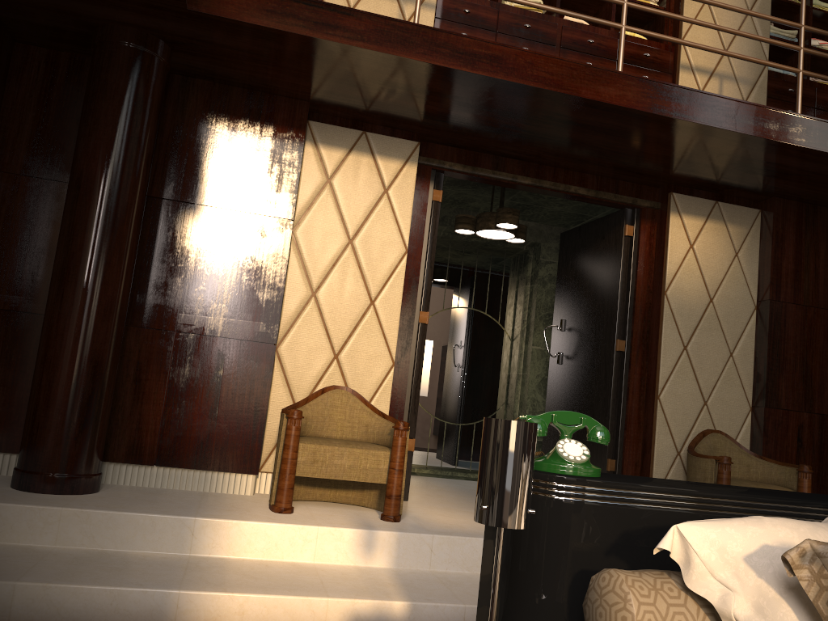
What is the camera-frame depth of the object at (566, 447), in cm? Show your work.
Edge pixels: (519, 418), (599, 476)
Actual span across the line of sight ≈ 21.5 cm
Apparent span = √((599 - 519)² + (476 - 418)²) = 99 px
Focal length ≈ 720 px
Depth = focal length × actual span / apparent span = 720 × 21.5 / 99 = 156.4 cm
